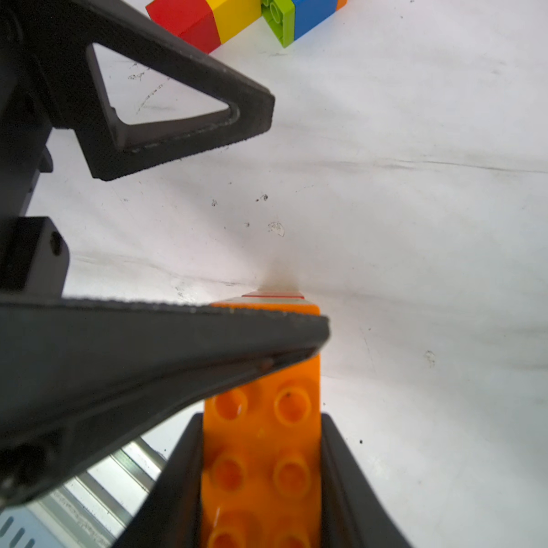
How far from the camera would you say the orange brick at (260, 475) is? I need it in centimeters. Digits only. 7.5
